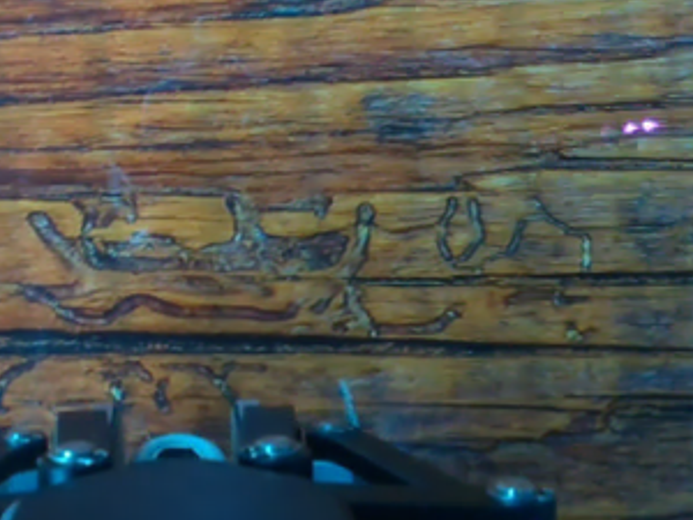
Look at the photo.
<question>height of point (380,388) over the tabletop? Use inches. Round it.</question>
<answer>Its height is 0 inches.</answer>
